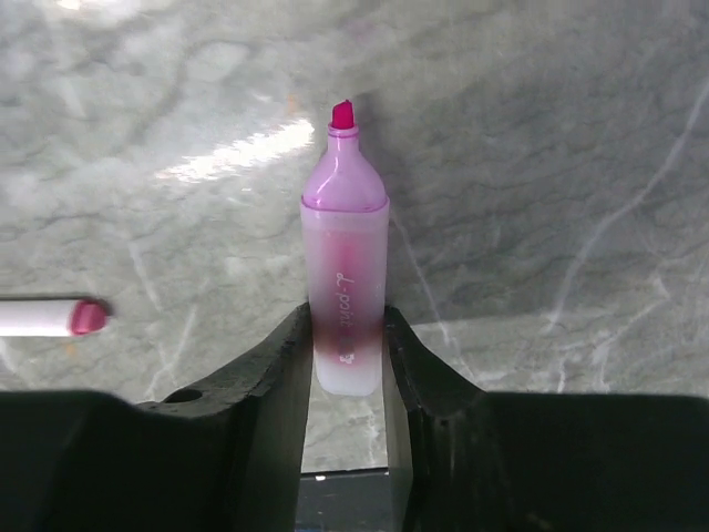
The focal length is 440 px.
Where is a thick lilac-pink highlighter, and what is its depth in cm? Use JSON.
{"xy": [346, 200], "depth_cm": 10.9}
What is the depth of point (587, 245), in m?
0.126
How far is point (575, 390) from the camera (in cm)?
16.5
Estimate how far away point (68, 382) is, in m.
0.196
